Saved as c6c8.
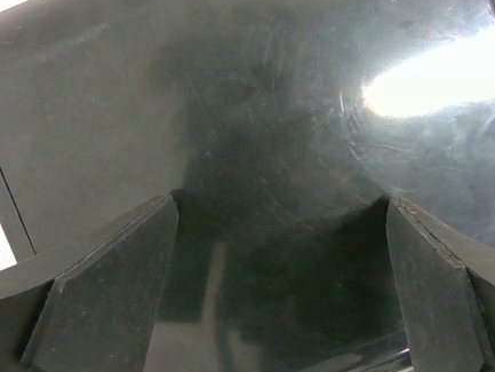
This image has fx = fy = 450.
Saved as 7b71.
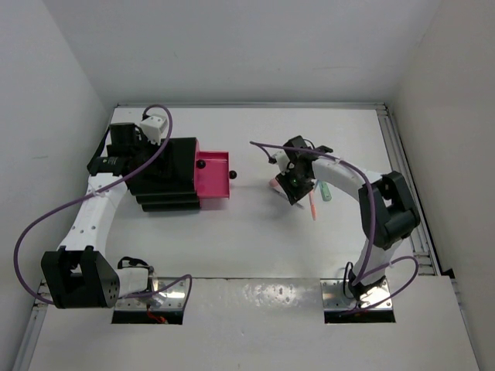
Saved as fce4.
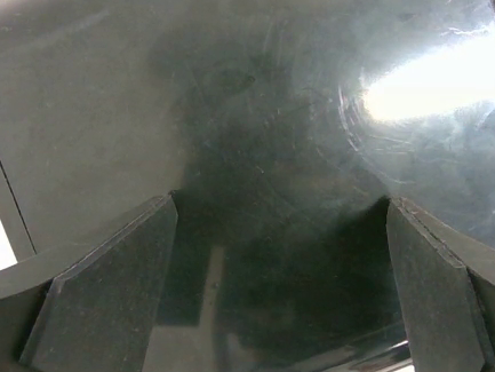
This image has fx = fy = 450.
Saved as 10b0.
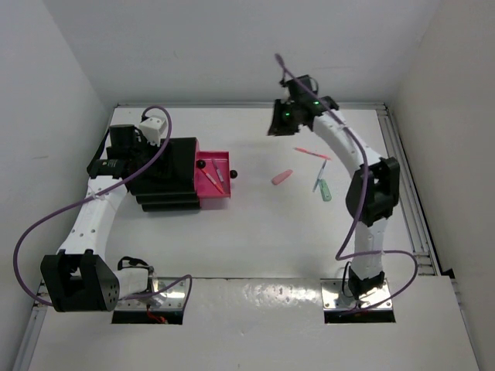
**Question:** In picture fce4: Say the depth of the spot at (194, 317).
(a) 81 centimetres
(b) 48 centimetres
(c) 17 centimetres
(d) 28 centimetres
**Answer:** (c) 17 centimetres

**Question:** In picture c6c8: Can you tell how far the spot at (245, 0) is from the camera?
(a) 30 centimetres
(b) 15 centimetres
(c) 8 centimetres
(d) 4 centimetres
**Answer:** (b) 15 centimetres

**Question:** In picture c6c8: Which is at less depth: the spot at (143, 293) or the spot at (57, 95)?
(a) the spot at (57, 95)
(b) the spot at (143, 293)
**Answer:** (b) the spot at (143, 293)

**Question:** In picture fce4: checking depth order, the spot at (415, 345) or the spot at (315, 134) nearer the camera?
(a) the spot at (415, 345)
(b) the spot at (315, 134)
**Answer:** (a) the spot at (415, 345)

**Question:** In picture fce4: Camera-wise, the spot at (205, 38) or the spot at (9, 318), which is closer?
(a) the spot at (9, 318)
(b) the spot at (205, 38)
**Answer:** (a) the spot at (9, 318)

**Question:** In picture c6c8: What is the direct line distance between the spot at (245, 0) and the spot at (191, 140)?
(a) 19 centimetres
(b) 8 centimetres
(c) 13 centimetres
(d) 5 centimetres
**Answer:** (d) 5 centimetres

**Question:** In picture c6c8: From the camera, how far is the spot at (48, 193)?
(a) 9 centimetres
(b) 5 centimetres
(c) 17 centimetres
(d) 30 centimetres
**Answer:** (c) 17 centimetres

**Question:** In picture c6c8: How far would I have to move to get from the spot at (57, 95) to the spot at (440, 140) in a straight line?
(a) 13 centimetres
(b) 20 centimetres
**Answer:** (a) 13 centimetres

